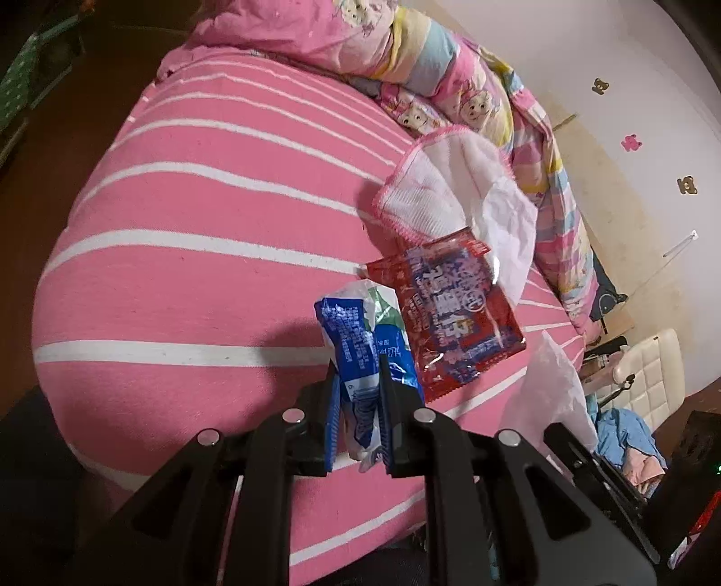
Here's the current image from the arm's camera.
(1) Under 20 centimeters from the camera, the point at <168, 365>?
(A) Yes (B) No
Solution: A
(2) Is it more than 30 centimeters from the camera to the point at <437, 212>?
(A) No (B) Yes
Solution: A
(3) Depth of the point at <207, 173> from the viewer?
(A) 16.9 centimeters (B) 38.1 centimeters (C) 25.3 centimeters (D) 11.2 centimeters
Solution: A
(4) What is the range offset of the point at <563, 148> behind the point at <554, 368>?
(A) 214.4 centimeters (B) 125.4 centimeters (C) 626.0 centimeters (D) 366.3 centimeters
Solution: B
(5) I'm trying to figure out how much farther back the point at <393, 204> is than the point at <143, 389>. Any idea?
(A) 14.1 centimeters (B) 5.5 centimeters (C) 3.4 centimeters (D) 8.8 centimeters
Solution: A
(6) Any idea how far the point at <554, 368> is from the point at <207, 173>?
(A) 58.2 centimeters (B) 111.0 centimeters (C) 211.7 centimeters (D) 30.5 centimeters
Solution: D
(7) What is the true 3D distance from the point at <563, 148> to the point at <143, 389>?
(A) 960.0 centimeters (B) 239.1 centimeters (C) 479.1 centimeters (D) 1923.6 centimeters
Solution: B
